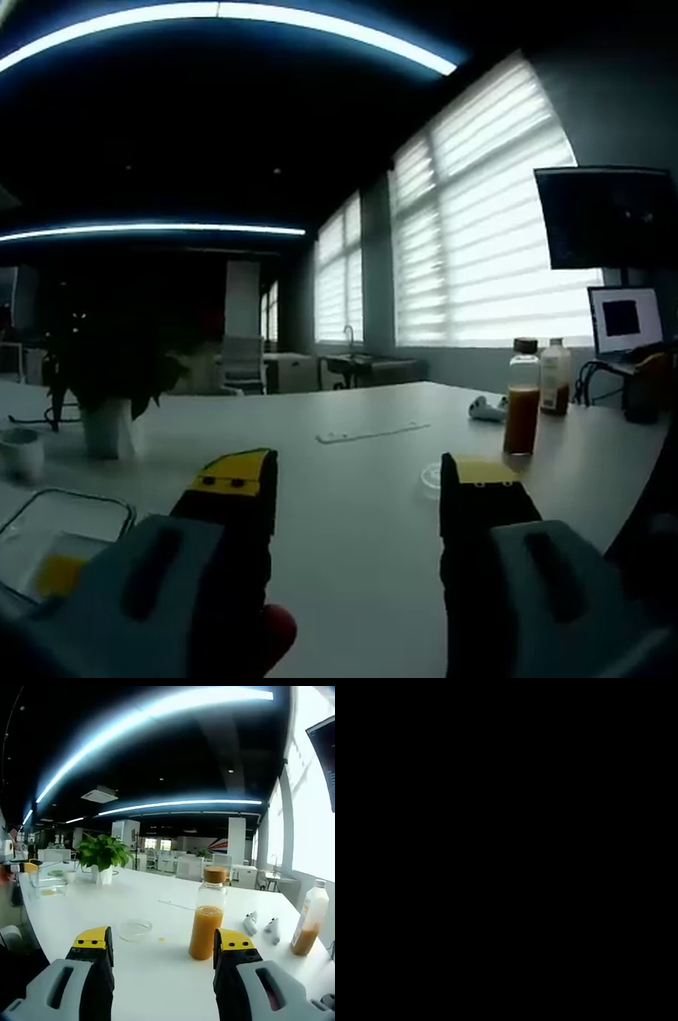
Q1. The potted plant at (103, 860) or the spot at pixel (111, 830), farther from camera?
A1. the spot at pixel (111, 830)

Q2. Which is nearest the camera out of the white table at (145, 895) and the spot at pixel (104, 951)?
A2. the spot at pixel (104, 951)

Q3. Determine whether the spot at pixel (76, 777) or the spot at pixel (196, 886) is closer to the camera.
A3. the spot at pixel (196, 886)

Q4. Not the pixel distance, the real one: how far is the white table at (145, 895) from the potted plant at (103, 860)?
A4. approximately 0.32 meters

